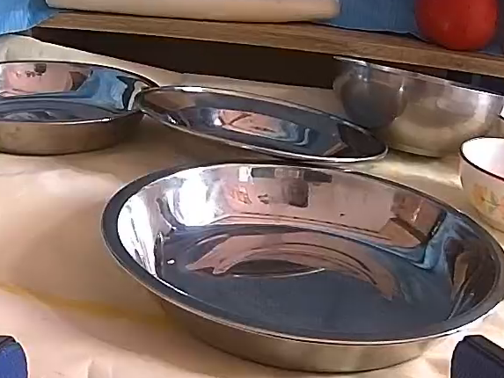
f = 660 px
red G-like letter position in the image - not in frame
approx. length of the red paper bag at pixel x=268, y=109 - no red paper bag in view
